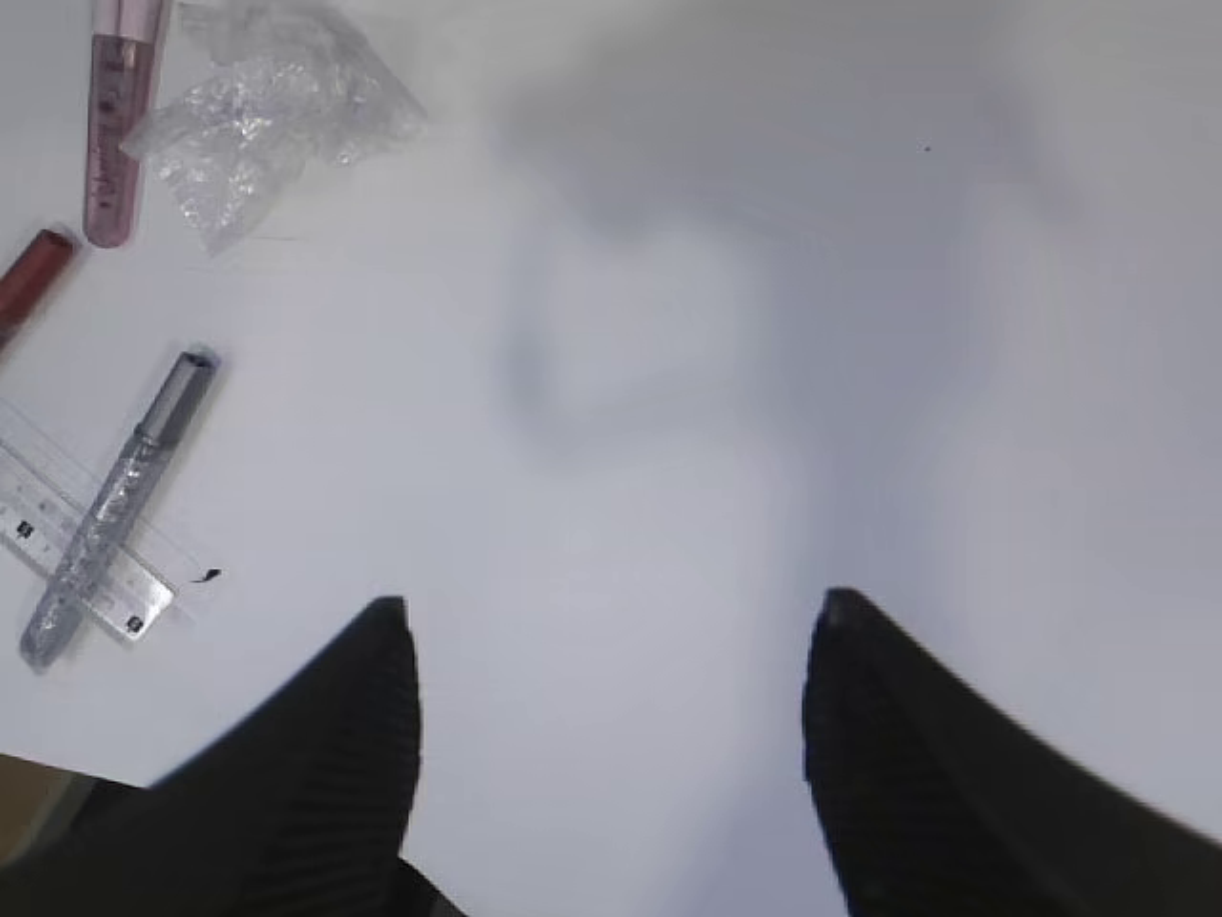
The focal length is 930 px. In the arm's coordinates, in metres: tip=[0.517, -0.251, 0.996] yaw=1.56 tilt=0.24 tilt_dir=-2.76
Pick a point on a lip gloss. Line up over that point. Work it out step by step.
Lip gloss: pixel (121, 117)
Where the gripper would land: (650, 378)
Offset right in the image: about -0.178 m
Offset up in the image: about 0.086 m
Image right, in the arm's axes = (cos(yaw), sin(yaw)) = (cos(1.56), sin(1.56)) = (0.011, 1.000)
Image up, in the arm's axes = (-sin(yaw), cos(yaw)) = (-1.000, 0.011)
Move = offset right * image right + offset up * image up = -0.178 * (0.011, 1.000) + 0.086 * (-1.000, 0.011) = (-0.088, -0.177) m
Target = tip + move = (0.517, -0.251) + (-0.088, -0.177) = (0.429, -0.428) m
Distance to move = sqrt((-0.088)^2 + (-0.177)^2) = 0.198 m
Lined up already (within 0.02 m)? 0.198 >= 0.02, so no
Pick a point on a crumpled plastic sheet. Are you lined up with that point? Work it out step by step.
Crumpled plastic sheet: pixel (258, 106)
Where the gripper would land: (650, 378)
Offset right in the image: about -0.132 m
Offset up in the image: about 0.090 m
Image right, in the arm's axes = (cos(yaw), sin(yaw)) = (cos(1.56), sin(1.56)) = (0.011, 1.000)
Image up, in the arm's axes = (-sin(yaw), cos(yaw)) = (-1.000, 0.011)
Move = offset right * image right + offset up * image up = -0.132 * (0.011, 1.000) + 0.090 * (-1.000, 0.011) = (-0.091, -0.131) m
Target = tip + move = (0.517, -0.251) + (-0.091, -0.131) = (0.426, -0.382) m
Distance to move = sqrt((-0.091)^2 + (-0.131)^2) = 0.160 m
Lined up (within 0.02 m)? 0.160 >= 0.02, so no
